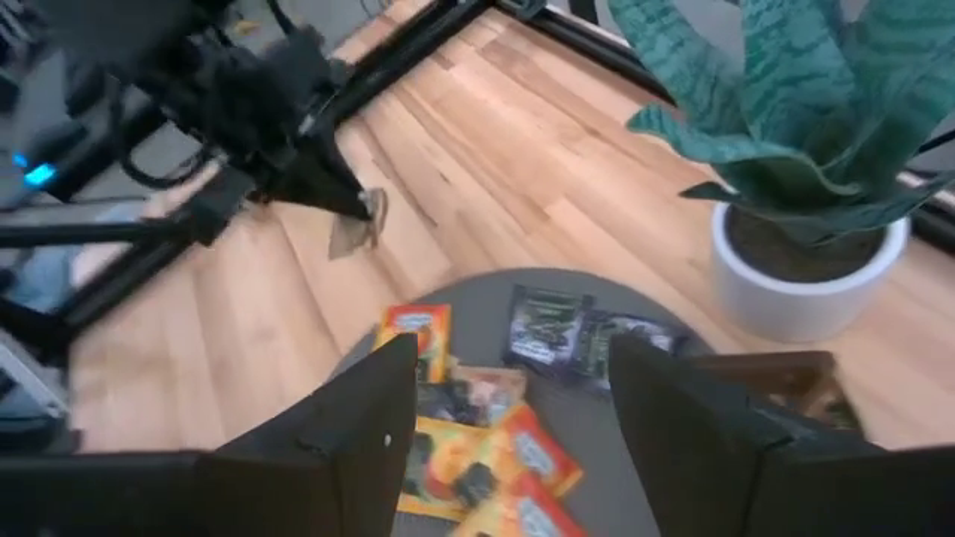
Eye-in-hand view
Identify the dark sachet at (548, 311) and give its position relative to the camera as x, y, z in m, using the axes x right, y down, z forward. (0.060, 0.032, 0.390)
